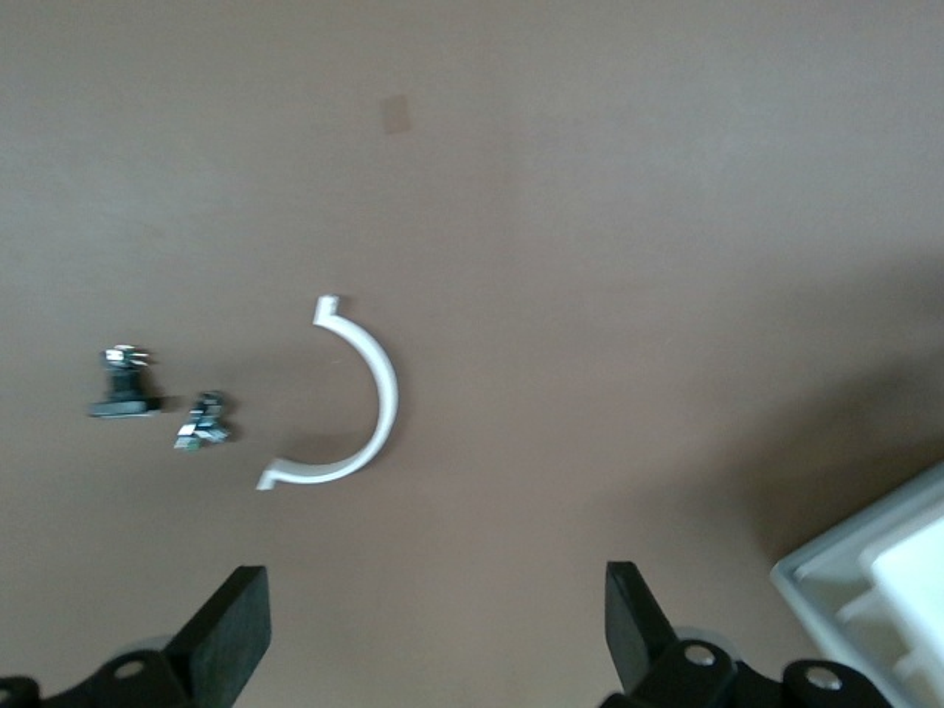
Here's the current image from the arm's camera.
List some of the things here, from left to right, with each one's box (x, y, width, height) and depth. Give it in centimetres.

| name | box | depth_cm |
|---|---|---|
| black metal clamp | [88, 345, 73, 74] | 52.4 |
| white curved plastic part | [257, 295, 141, 195] | 52.1 |

